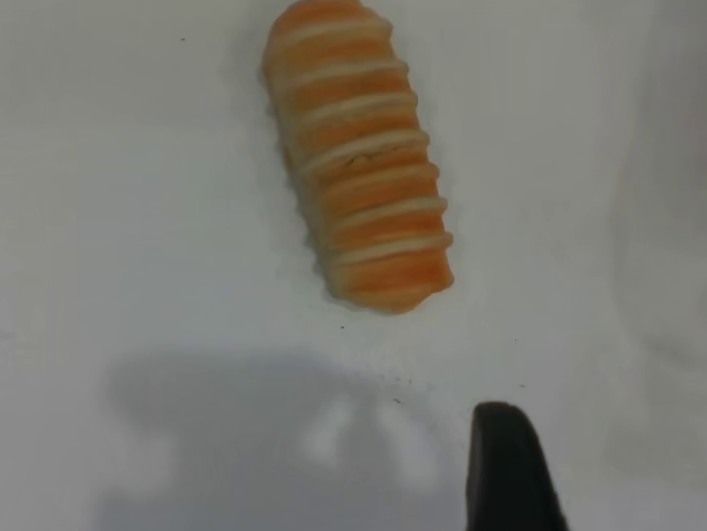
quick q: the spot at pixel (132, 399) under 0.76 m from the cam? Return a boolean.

True

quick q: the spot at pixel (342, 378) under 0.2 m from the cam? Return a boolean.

False

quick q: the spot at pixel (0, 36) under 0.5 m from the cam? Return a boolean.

True

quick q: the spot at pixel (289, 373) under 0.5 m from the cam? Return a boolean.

True

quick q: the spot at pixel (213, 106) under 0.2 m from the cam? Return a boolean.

False

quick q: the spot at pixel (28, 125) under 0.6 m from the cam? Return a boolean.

True

